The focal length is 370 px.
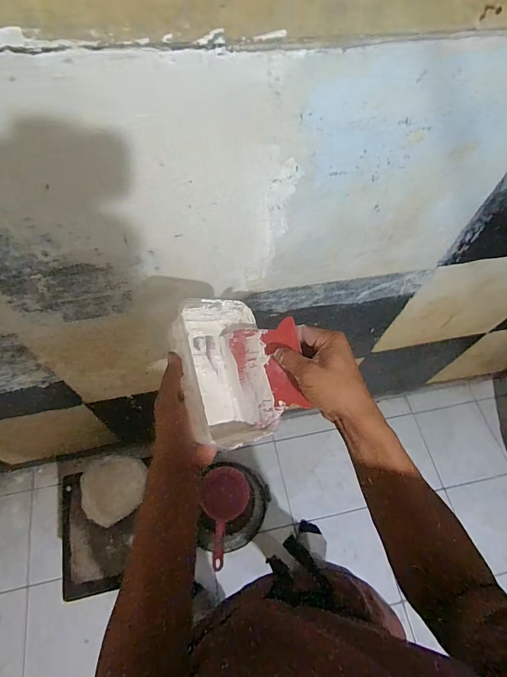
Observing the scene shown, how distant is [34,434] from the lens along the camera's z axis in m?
1.10

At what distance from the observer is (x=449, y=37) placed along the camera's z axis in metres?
0.37

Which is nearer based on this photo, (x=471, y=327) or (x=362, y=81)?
(x=362, y=81)

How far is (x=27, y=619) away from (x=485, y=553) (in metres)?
1.54

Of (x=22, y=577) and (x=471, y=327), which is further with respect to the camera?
(x=22, y=577)

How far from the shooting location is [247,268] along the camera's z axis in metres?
0.62

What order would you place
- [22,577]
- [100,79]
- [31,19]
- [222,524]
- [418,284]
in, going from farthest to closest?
[22,577], [222,524], [418,284], [100,79], [31,19]

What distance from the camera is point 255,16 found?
321 millimetres

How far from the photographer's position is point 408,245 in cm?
65.5

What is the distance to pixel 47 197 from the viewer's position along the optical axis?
425 millimetres

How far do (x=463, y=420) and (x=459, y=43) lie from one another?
4.810 ft

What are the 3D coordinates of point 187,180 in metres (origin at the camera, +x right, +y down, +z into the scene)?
(-0.079, -0.189, 0.447)

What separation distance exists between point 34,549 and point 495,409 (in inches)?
70.10

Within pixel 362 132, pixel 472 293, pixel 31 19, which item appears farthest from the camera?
pixel 472 293

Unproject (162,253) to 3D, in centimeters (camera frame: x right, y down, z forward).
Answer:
(-13.2, -12.4, 54.5)

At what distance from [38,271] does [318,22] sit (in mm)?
449

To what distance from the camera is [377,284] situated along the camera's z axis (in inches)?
29.43

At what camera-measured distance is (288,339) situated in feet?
1.45

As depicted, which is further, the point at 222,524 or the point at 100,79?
the point at 222,524

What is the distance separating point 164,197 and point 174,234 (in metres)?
0.06

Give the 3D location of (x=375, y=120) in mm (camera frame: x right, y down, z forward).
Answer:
(140, -250, 430)

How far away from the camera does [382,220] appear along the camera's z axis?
1.903 ft

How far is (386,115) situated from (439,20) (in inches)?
3.55
